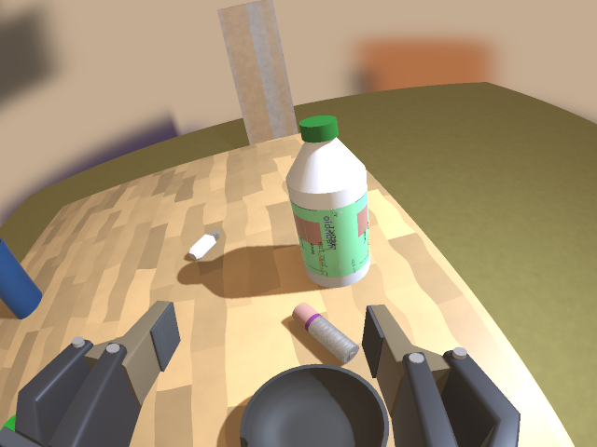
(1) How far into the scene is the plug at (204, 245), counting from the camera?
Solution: Approximately 363mm.
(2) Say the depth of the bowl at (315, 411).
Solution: About 187mm.
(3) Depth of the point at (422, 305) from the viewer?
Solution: Maybe 250mm.
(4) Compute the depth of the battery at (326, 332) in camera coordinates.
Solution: Close to 228mm.
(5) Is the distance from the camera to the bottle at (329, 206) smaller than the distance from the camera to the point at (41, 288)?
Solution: yes
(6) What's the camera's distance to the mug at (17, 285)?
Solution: About 296mm.
